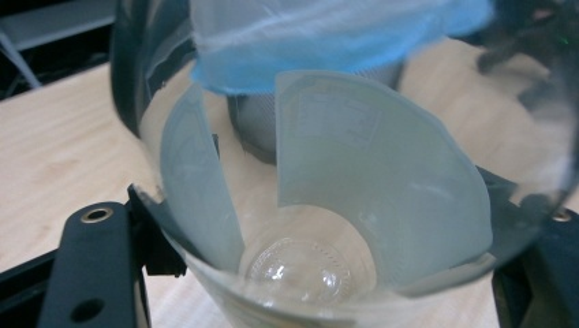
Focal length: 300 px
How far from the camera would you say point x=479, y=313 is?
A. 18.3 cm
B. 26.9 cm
A
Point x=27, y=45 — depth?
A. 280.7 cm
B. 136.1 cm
B
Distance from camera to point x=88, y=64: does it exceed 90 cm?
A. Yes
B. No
A
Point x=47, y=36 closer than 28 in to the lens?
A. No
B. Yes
A
